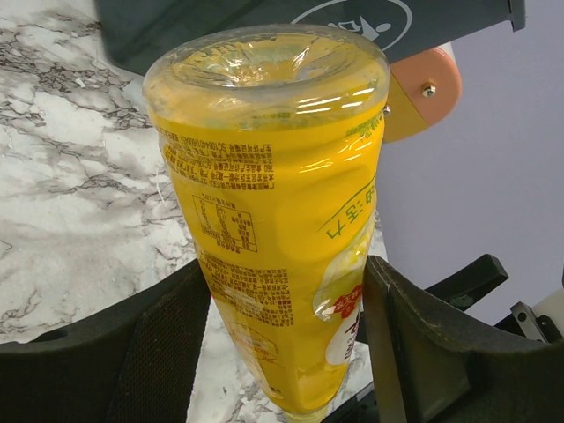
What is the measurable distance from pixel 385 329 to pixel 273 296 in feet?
0.11

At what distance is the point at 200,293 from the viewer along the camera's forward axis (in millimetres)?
130

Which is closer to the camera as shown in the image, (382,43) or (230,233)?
(230,233)

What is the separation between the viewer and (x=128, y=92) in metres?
0.39

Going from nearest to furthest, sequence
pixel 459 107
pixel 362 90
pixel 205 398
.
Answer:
pixel 362 90 < pixel 205 398 < pixel 459 107

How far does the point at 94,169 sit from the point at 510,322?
0.35 metres

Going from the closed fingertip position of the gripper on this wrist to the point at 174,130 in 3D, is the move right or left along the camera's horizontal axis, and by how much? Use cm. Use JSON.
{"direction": "left", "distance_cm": 2.7}

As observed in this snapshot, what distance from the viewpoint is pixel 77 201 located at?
12.88 inches

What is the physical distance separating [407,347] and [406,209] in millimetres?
806

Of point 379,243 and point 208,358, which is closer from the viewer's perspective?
point 208,358

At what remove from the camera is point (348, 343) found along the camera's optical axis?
15.7 centimetres

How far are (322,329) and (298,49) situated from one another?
0.09m

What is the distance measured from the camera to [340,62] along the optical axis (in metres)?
0.10

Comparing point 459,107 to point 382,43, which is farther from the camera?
point 459,107

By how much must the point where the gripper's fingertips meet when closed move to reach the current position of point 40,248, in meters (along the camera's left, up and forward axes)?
(0.183, -0.007, 0.147)

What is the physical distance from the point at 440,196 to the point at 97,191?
686 mm

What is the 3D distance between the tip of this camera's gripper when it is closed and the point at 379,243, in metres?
0.70

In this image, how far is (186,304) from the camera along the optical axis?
0.11 meters

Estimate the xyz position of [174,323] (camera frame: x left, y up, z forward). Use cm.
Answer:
(2.9, -3.1, 10.5)

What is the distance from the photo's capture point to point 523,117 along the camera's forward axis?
0.72 metres

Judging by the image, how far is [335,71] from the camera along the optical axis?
0.324ft

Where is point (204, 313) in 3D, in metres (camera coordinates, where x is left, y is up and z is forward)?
(0.027, -0.036, 0.137)

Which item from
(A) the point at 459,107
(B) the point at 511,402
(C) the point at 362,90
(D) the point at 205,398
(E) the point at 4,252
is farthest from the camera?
(A) the point at 459,107

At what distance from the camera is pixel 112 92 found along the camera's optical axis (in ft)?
1.24

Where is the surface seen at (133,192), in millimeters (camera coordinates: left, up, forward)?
(140, 18, 370)

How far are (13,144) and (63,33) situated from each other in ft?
0.40

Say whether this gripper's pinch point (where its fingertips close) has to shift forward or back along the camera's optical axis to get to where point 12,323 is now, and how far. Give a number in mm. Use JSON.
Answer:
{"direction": "forward", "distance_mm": 122}
